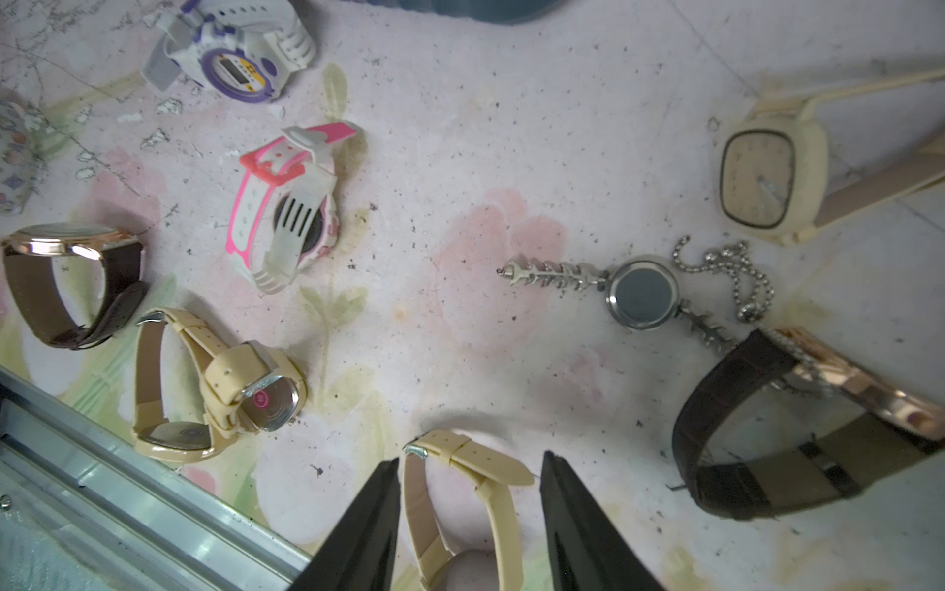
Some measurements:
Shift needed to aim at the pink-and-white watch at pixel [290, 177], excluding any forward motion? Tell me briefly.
6.9 cm to the left and 6.7 cm up should do it.
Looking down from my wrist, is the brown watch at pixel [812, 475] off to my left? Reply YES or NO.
NO
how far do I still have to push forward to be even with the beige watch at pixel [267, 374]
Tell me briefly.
Approx. 3.7 cm.
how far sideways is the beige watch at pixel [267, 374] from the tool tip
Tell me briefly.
7.8 cm to the left, approximately.
